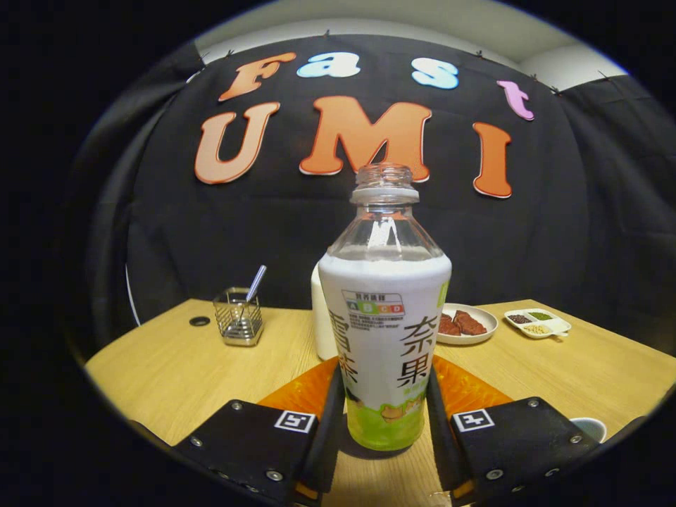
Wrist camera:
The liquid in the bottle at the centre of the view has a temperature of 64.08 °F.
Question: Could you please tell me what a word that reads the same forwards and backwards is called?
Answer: It is called a palindrome.

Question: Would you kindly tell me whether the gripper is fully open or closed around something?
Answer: The gripper is closed around a bottle.

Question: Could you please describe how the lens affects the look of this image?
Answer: The image has a wide fisheye look, with curved distortion and dark corners.

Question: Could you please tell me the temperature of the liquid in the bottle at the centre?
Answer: The liquid's temperature is 64.08 °F.

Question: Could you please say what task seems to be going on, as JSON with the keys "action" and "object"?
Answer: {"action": "holding", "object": "bottle"}

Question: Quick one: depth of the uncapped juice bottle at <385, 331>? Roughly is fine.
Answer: It's 8 cm away.

